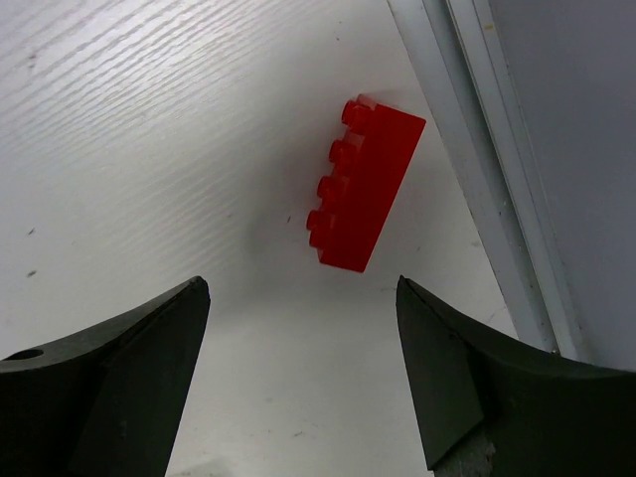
### Camera-to-spot at pixel <85, 279> range?
0.182 m.

### Camera-to-spot at pixel <101, 236> range?
0.173 m.

### Camera-to-spot at pixel <394, 100> range?
0.161 m.

### Camera-to-spot at pixel <197, 371> range?
0.214 m.

### Camera-to-spot at pixel <41, 188> range?
0.161 m.

### Camera-to-spot at pixel <140, 232> range?
0.174 m.

### What is the distance between the camera and the spot at pixel <311, 406>?
0.237 m.

